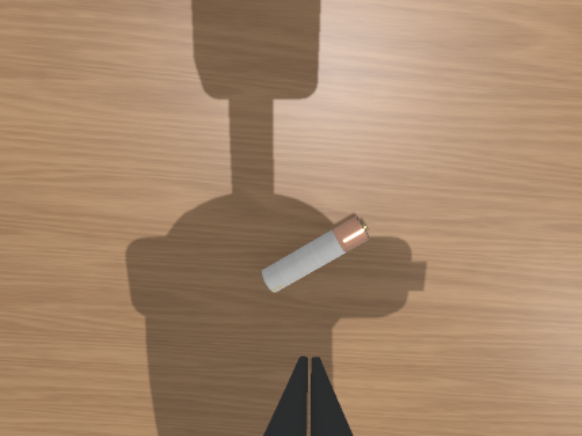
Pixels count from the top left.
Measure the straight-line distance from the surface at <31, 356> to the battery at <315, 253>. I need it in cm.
Roughly 13.5cm.
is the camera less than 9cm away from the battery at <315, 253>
No.
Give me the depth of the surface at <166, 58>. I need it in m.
Roughly 0.169m.
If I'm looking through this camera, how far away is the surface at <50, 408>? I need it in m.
Roughly 0.220m.
